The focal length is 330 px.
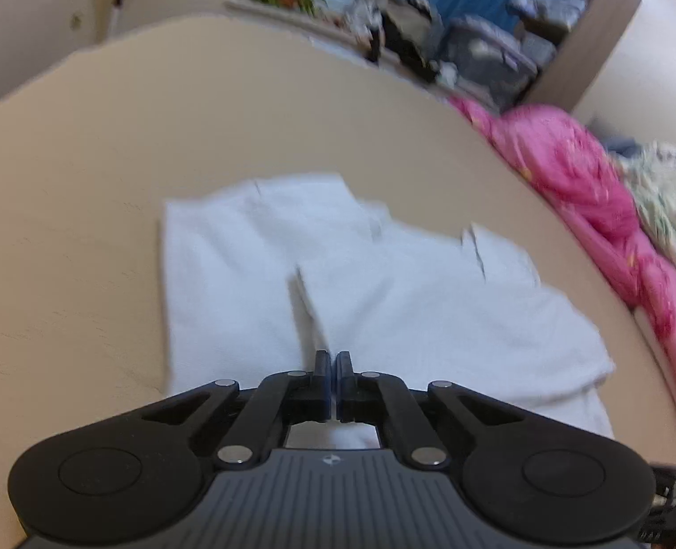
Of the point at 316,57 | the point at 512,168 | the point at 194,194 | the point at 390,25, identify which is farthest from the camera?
the point at 390,25

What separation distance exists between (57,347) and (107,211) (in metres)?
0.116

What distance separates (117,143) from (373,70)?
115.1cm

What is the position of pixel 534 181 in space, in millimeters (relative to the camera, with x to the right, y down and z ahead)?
(716, -342, 1030)

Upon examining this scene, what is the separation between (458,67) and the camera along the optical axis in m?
1.871

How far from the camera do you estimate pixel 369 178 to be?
1.372 ft

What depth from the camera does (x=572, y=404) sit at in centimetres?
25.4

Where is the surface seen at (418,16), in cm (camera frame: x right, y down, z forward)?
(53.2, -170.2, 166.0)

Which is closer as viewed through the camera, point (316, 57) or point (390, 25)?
point (316, 57)

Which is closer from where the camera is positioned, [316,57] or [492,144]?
[316,57]

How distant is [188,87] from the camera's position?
1.316ft

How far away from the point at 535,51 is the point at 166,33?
2.550m

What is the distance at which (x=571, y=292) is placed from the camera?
1.738 ft

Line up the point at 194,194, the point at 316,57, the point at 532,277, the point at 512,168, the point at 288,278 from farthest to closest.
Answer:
the point at 512,168, the point at 316,57, the point at 532,277, the point at 194,194, the point at 288,278

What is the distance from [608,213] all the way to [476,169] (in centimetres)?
63.1

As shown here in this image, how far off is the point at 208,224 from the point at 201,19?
1126mm

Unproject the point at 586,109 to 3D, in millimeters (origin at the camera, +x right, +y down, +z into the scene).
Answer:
(1864, -1252, 1753)

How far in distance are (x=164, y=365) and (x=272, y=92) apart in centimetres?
49.8

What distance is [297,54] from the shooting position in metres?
0.800

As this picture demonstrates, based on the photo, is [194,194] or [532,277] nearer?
[194,194]

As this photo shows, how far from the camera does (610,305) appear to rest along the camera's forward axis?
2.174 ft

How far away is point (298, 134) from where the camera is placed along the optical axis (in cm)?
42.1

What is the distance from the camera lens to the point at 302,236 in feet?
0.756
